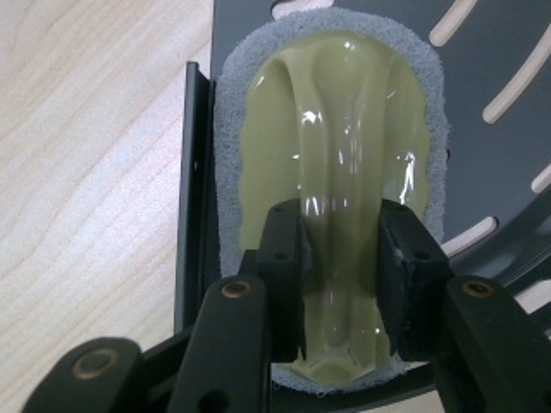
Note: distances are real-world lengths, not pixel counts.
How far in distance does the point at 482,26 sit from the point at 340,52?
9.8 cm

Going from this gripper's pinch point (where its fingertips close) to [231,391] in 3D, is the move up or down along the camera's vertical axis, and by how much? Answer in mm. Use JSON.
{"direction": "down", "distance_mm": 17}

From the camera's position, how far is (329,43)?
9.3 centimetres

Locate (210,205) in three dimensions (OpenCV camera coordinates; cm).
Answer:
(-2.6, 0.0, 15.8)

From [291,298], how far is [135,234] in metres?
0.108

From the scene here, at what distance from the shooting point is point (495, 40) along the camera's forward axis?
0.491 feet

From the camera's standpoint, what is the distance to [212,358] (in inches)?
2.21

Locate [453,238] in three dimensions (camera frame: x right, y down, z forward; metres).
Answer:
(0.081, 0.015, 0.165)

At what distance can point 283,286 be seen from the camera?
0.076 metres

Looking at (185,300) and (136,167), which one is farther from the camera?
(136,167)

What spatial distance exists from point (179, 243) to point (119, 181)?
5.4 centimetres

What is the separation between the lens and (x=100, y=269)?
167mm

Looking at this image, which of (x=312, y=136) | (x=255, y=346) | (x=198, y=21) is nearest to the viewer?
(x=255, y=346)

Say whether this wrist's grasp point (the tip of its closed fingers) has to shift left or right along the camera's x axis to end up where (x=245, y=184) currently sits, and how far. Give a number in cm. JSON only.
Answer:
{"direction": "left", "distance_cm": 2.7}

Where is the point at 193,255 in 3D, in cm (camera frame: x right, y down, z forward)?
(-2.7, 1.6, 12.7)

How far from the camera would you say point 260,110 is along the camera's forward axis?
106 millimetres

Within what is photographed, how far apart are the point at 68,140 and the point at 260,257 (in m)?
0.119

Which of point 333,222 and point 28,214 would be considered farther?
point 28,214

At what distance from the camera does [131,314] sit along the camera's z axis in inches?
6.71

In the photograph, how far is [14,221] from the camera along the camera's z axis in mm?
163

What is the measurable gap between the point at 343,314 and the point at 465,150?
0.104 metres

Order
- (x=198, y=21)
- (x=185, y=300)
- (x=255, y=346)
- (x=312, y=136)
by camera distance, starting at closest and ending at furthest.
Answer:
(x=255, y=346), (x=312, y=136), (x=185, y=300), (x=198, y=21)

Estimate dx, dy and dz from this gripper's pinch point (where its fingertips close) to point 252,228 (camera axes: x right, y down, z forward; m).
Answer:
(-0.025, -0.001, 0.005)

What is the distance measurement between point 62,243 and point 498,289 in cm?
16.4

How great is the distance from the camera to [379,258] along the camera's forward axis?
0.303 ft

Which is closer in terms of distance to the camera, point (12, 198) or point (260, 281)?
point (260, 281)

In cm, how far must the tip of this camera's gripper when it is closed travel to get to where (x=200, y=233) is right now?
5.2
